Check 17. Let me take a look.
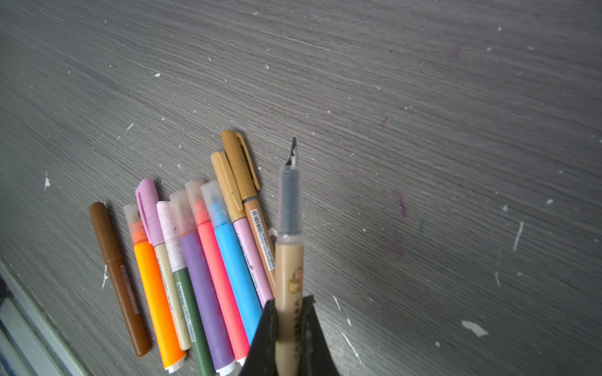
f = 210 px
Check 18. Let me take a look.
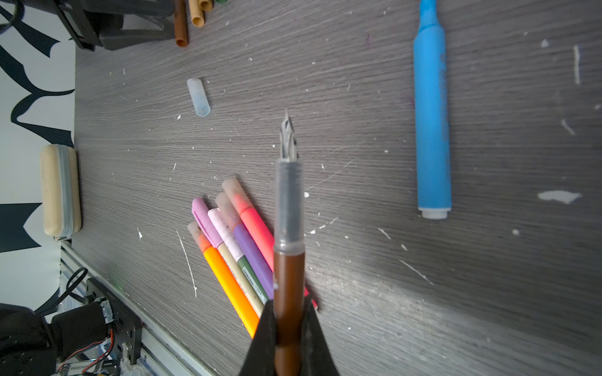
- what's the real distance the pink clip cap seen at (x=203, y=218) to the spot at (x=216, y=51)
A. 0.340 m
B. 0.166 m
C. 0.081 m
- B.
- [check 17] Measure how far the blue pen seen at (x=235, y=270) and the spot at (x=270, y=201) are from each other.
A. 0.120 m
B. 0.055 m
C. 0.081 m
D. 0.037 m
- B.
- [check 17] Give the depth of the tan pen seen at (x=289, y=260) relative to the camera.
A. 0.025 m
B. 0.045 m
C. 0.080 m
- C.
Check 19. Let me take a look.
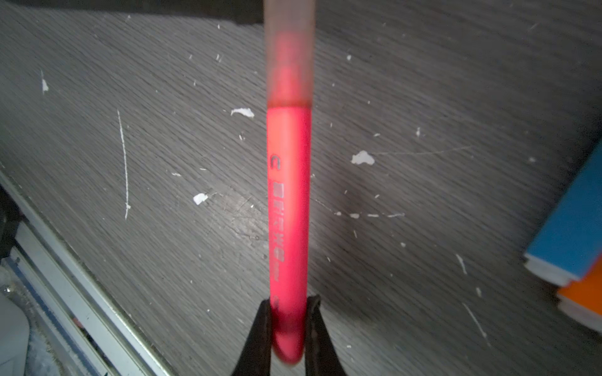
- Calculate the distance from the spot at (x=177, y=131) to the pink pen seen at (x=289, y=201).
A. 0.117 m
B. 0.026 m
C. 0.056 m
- A.
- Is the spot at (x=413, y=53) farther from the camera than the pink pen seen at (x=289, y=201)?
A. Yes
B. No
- A.
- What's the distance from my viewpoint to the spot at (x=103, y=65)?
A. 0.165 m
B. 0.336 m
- A.
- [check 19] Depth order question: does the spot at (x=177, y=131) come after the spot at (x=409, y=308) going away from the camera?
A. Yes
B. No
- A.
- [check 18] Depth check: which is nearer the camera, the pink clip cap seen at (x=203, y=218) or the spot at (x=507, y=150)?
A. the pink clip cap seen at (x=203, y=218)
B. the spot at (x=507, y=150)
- B.
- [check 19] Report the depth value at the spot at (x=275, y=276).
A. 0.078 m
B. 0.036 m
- A.
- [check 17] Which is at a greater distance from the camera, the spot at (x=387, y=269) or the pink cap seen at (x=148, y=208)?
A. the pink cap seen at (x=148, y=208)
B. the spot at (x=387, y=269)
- A.
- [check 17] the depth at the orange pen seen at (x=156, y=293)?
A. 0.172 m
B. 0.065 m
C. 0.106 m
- A.
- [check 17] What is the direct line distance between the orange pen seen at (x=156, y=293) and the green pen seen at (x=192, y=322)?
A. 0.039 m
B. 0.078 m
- A.
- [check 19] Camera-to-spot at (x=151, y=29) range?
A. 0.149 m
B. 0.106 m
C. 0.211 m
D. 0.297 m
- A.
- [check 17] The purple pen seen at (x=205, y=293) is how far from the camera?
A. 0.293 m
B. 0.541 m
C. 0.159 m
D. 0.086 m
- C.
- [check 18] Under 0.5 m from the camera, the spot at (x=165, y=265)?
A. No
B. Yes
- B.
